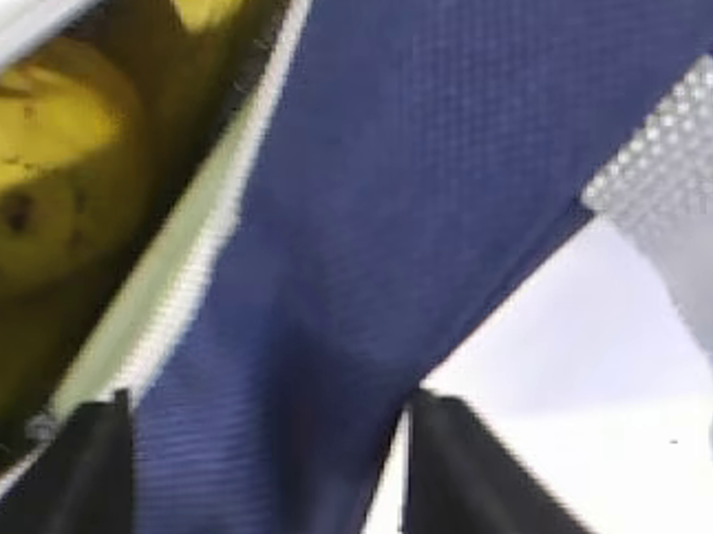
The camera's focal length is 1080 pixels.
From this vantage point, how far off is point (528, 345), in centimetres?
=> roughly 33.6 cm
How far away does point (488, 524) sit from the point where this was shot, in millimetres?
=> roughly 91 mm
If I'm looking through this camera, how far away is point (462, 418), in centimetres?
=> roughly 11.1 cm
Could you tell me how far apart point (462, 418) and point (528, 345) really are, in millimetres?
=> roughly 228 mm
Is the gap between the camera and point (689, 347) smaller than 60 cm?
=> yes
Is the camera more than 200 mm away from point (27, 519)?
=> no
